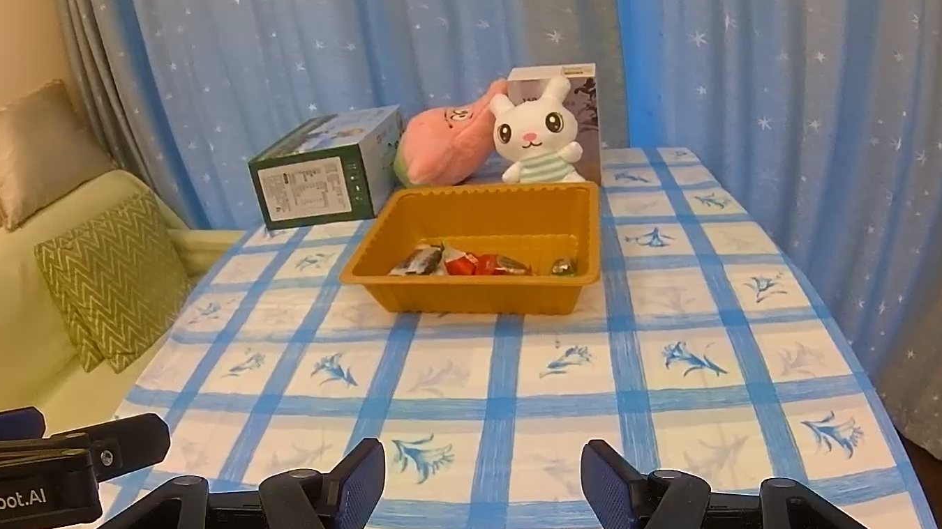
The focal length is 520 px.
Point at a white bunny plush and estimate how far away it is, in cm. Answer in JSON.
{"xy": [541, 136], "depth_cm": 70.6}
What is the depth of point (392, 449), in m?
0.442
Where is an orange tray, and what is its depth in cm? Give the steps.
Location: (478, 297)
Opposite edges: (356, 251), (600, 247)
Size in the image = sqrt((600 - 356)^2 + (251 - 247)^2) = 244 px
Actual size: about 27.9 cm
Distance = focal length * actual size / size in the image = 520 * 27.9 / 244 = 59.5 cm
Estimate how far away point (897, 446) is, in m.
0.338
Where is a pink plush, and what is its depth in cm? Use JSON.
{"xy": [443, 143], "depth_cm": 80.7}
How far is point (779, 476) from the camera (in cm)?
35.3
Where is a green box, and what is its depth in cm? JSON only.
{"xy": [324, 178], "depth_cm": 78.9}
